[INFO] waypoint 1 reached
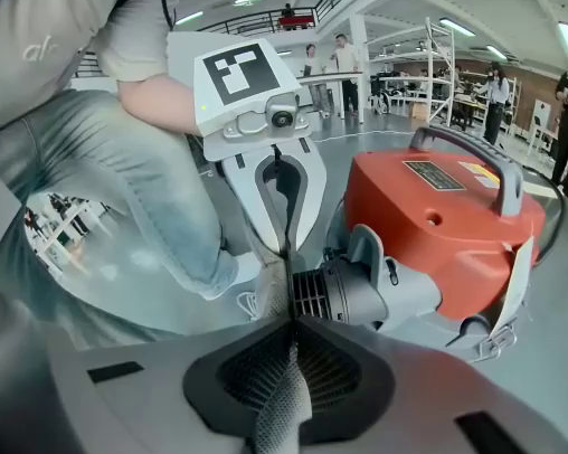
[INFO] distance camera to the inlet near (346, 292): 11.2 cm
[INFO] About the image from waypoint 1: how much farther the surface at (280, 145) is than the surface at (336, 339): 7.8 cm
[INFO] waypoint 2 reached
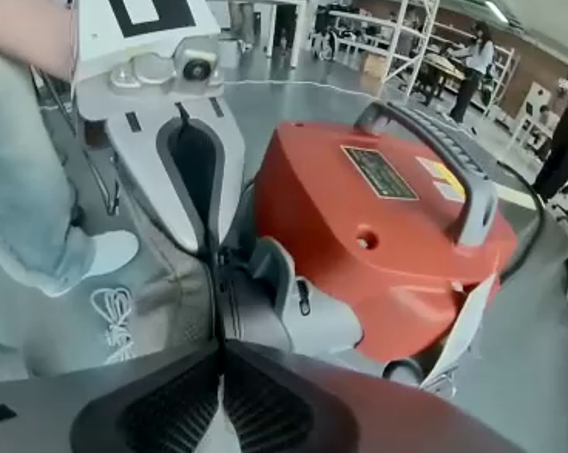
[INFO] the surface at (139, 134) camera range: 11.4 cm
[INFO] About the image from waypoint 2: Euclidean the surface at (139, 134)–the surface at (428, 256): 18.3 cm
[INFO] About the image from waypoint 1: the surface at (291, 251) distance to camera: 13.2 cm
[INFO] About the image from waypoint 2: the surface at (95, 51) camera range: 8.1 cm
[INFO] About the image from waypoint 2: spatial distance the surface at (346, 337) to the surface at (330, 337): 1.1 cm
